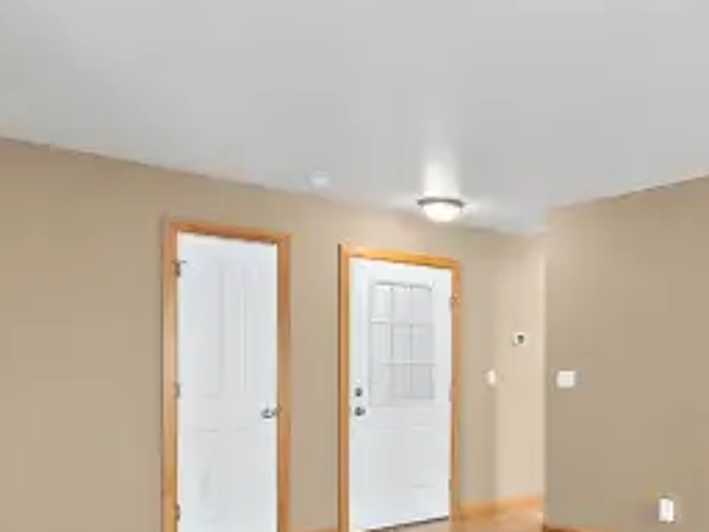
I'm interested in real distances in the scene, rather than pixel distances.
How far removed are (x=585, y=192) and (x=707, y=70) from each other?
7.09ft

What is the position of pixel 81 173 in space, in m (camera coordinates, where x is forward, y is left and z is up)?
(5.04, 1.38, 0.46)

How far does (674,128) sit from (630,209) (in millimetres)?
1395

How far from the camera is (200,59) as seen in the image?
345 centimetres

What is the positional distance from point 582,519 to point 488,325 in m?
1.83

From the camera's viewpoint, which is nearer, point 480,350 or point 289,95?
point 289,95

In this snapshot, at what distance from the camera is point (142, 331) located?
5104 mm

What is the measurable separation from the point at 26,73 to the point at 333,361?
2647 mm

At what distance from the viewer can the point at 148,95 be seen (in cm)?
393

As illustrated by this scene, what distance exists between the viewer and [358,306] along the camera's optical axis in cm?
592

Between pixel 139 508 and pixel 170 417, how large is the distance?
1.76 ft

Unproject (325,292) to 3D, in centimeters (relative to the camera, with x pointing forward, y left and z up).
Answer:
(577, 16, -19)

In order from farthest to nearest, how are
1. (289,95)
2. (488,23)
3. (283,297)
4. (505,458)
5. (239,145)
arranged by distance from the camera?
(505,458) → (283,297) → (239,145) → (289,95) → (488,23)

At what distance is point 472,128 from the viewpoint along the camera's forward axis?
405 cm

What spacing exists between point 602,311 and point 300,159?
213 cm

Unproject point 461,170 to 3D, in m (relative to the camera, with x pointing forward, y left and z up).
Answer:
(4.82, -0.63, 0.54)

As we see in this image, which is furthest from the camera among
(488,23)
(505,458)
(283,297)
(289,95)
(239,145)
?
(505,458)

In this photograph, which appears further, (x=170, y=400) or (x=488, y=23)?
(x=170, y=400)

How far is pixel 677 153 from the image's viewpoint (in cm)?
429

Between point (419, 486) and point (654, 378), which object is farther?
point (419, 486)

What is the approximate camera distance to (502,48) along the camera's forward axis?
3069mm

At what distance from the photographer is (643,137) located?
13.2 feet

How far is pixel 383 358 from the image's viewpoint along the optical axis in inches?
237
